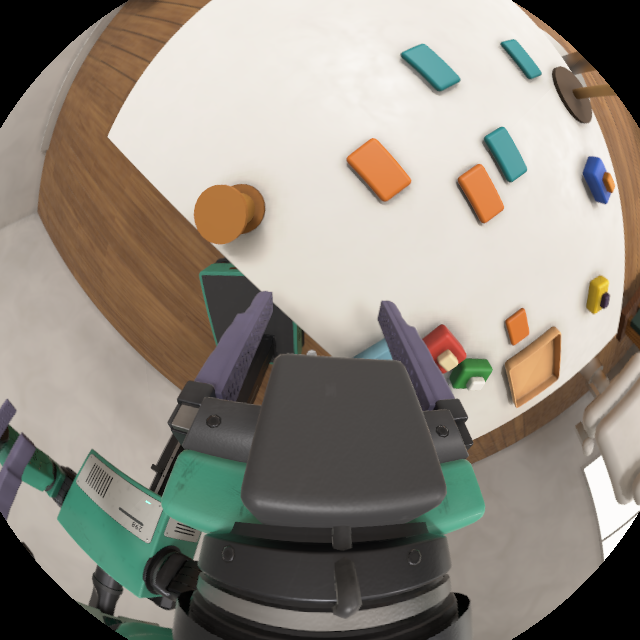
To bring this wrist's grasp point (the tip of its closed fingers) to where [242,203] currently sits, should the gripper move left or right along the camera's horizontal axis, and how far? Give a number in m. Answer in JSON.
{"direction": "left", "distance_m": 0.070}

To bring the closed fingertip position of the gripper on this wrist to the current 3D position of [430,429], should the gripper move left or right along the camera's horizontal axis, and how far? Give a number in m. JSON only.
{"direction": "right", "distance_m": 0.028}

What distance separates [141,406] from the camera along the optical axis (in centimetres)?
132.1

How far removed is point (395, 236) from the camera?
21.1 cm

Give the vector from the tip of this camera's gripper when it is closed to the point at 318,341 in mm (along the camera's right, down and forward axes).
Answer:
(-7, 39, 128)

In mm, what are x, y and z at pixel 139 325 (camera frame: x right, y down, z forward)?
(-1386, 42, 1337)

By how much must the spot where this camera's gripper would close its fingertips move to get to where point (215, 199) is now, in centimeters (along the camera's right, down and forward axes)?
(-9.6, -9.5, -0.6)

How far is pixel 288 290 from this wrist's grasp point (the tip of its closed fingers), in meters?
0.104

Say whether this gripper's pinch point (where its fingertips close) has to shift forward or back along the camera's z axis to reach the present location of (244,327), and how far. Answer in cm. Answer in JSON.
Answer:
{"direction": "back", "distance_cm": 5.2}

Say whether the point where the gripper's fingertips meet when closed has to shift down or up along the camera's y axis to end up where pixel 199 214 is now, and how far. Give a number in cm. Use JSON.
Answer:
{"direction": "up", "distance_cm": 8.6}

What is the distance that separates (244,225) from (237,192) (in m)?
0.030

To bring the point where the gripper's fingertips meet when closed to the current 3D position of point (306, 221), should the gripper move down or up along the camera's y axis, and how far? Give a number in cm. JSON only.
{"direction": "up", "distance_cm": 9.0}

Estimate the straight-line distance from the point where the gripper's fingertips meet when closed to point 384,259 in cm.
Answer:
10.2

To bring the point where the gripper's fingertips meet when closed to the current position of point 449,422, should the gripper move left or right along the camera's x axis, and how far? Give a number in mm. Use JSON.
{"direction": "right", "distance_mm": 36}

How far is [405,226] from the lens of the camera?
20.4cm

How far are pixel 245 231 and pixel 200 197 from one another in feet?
0.220

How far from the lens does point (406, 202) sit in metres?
0.191

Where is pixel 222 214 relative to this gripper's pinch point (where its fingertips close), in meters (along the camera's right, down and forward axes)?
(-0.091, -0.082, 0.002)

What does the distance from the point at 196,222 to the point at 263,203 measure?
0.070m

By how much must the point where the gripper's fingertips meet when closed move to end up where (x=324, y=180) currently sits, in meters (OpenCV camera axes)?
(0.000, -0.125, 0.021)
